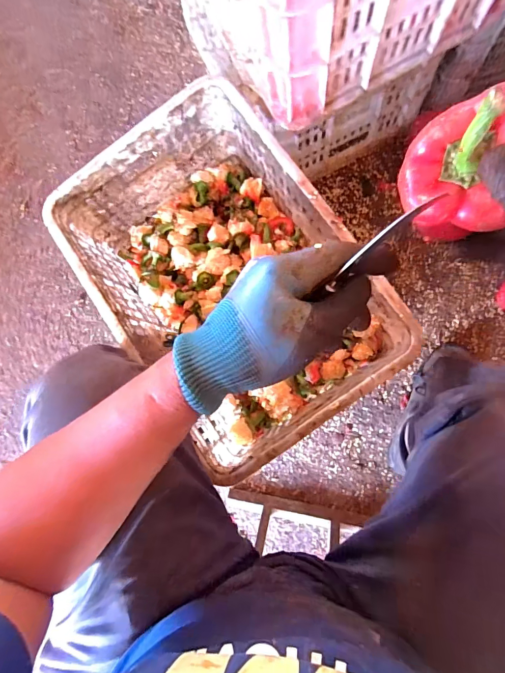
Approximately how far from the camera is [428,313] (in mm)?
752

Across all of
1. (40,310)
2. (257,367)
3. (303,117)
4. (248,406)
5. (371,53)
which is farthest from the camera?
(40,310)

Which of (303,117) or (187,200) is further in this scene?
(187,200)

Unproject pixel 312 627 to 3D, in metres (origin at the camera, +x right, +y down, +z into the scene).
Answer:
(0.041, 0.200, 0.256)

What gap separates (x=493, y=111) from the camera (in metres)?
0.186

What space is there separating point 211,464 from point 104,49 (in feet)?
3.268

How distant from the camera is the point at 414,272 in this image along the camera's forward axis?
2.504ft

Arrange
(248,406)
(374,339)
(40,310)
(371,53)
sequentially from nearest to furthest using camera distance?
(371,53)
(374,339)
(248,406)
(40,310)

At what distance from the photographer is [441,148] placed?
231 millimetres

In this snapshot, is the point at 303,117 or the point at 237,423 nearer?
the point at 303,117

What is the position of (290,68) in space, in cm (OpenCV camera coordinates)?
(4.4, -30.8, 42.8)

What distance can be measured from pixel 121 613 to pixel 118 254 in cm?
61.5

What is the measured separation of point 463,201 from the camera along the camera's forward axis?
23.3 cm

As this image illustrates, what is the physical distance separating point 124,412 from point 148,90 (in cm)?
91.4

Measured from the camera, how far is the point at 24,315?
86.9 cm

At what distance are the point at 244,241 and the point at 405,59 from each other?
339 mm

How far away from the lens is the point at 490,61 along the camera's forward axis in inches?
25.66

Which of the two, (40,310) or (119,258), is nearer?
(119,258)

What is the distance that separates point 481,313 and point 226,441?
21.97 inches

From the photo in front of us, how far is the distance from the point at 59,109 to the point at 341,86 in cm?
75.4

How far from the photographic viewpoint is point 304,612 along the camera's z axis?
0.276m

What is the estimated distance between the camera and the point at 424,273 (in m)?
0.760

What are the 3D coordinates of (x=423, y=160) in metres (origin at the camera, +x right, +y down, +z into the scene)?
(0.110, -0.113, 0.239)
